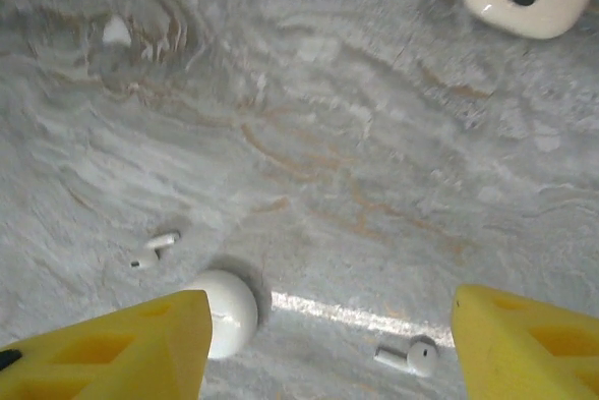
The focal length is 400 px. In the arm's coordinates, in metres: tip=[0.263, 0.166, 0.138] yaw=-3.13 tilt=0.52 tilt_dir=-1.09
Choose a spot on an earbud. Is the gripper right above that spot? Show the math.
Earbud: pixel (421, 359)
Spot straight below the gripper: (388, 221)
Error right in the image ≈ 0.017 m
Error up in the image ≈ -0.070 m
Image right, in the arm's axes = (cos(yaw), sin(yaw)) = (cos(-3.13), sin(-3.13)) = (-1.000, -0.012)
Image up, in the arm's axes = (-sin(yaw), cos(yaw)) = (0.012, -1.000)
Move = error right × image right + error up × image up = 0.017 × (-1.000, -0.012) + (-0.070) × (0.012, -1.000) = (-0.018, 0.070) m
Target = tip + move = (0.263, 0.166) + (-0.018, 0.070) = (0.245, 0.236) m
Distance to move = √((-0.018)² + 0.070²) = 0.072 m
Lined up (within 0.02 m)? 0.072 ≥ 0.02, so no
